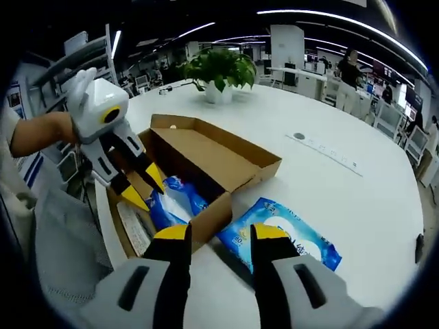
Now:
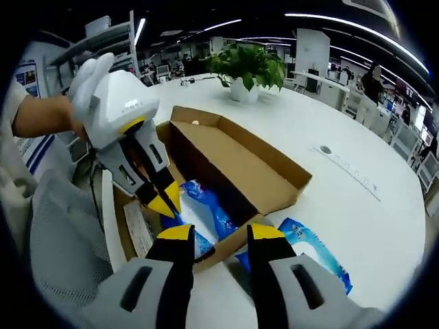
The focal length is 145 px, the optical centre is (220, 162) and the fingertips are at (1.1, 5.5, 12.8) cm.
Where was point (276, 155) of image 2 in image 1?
[247, 146]
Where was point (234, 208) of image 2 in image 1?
[207, 192]
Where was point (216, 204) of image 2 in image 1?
[193, 192]
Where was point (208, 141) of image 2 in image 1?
[185, 141]
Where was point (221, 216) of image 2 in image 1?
[199, 202]
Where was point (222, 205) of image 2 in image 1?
[200, 193]
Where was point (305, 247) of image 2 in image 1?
[280, 221]
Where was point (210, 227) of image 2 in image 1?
[190, 211]
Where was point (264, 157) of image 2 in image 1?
[236, 149]
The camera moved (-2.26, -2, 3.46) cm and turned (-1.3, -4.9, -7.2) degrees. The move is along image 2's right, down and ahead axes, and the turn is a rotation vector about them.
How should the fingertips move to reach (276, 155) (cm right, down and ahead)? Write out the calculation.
Same point in image 1: (247, 146)
Lens distortion: too large to triangulate
Depth ~ 28.8 cm
Right of the camera ~ 11.7 cm
Down from the camera ~ -1.4 cm
From the fingertips = (right, down, depth) - fingertips = (11.7, -1.4, 28.8) - (1.1, 5.5, 12.8) = (10.6, -6.9, 16.0) cm
Would closing now pinch that exact spot? no
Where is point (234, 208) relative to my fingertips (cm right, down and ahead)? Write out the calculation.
Same point in image 1: (207, 192)
Lens distortion: too large to triangulate
Depth ~ 18.4 cm
Right of the camera ~ 1.8 cm
Down from the camera ~ 6.2 cm
From the fingertips = (right, down, depth) - fingertips = (1.8, 6.2, 18.4) - (1.1, 5.5, 12.8) = (0.7, 0.7, 5.6) cm
Would closing now pinch that exact spot? no
